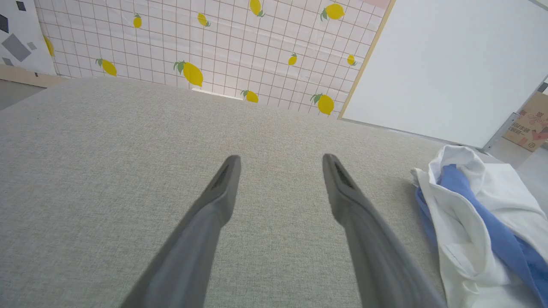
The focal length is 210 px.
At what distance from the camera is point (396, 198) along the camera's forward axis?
270 mm

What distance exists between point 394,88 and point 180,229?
1.278m

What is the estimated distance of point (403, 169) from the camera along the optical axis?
33.2 cm

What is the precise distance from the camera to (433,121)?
1.225 meters

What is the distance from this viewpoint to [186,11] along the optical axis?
0.736 m

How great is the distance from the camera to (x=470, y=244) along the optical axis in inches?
7.67

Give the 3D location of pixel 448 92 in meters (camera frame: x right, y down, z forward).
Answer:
(0.958, -0.298, 1.117)

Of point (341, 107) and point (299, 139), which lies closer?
point (299, 139)

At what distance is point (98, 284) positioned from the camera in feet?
0.447

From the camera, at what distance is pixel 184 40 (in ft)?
2.605

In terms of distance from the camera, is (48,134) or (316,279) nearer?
(316,279)

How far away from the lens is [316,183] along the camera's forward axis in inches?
10.08

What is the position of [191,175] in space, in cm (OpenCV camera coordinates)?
(-8.9, 3.2, 22.7)

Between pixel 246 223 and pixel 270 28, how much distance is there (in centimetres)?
77.6

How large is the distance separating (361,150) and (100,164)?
356mm

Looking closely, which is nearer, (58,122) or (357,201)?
(357,201)

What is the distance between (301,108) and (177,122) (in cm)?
73.4
